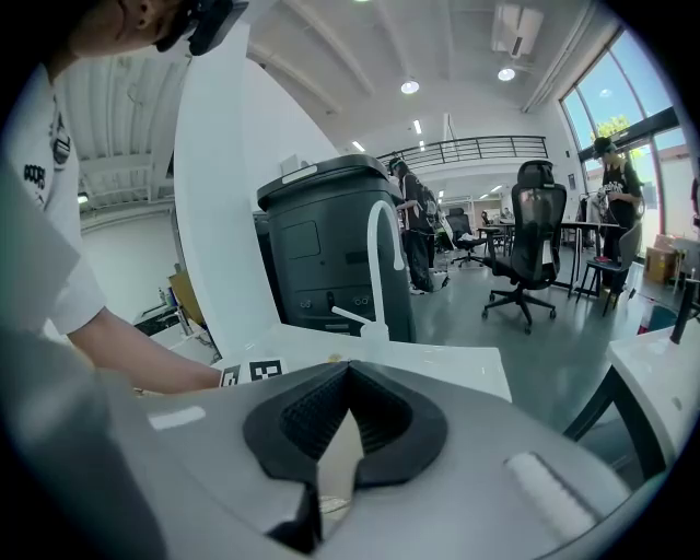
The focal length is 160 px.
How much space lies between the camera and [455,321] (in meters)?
1.254

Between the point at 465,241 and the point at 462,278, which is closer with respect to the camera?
the point at 462,278

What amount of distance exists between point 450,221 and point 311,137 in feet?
9.185

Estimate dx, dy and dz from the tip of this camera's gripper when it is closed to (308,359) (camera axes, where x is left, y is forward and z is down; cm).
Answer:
(10.4, 29.8, 15.3)

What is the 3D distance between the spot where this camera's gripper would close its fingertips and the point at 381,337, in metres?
0.206

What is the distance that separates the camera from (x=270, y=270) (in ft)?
2.523

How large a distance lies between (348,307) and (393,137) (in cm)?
604.3

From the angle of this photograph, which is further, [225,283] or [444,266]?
[444,266]

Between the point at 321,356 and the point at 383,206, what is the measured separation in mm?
385

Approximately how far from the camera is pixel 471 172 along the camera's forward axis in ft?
12.072

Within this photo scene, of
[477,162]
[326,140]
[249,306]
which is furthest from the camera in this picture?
[477,162]

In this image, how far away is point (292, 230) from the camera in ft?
1.867

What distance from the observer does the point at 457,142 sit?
3.551 metres

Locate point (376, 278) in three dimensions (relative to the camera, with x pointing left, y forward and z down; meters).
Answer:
(-0.042, 0.272, -0.004)

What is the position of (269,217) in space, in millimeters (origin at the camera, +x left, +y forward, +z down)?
(327, 599, -254)

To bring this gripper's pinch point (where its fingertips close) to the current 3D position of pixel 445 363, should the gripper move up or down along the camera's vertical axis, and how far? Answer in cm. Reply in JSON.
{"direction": "down", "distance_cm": 12.2}

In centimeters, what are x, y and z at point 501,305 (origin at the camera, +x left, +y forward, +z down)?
(-140.2, 122.9, 23.4)

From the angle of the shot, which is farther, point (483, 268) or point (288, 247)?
point (483, 268)

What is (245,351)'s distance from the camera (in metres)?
0.451

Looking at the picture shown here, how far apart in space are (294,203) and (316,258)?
210 millimetres

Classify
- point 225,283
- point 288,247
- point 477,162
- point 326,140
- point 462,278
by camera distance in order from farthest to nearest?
point 477,162
point 326,140
point 462,278
point 288,247
point 225,283

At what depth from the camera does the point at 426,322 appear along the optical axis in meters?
1.369

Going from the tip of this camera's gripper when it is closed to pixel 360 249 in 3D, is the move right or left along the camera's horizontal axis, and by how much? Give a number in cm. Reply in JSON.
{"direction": "right", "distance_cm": 3.6}

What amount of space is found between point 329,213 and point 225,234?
1.162 feet

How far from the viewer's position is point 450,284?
1.977m

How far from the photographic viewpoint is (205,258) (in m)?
0.406

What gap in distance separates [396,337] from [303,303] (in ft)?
1.270
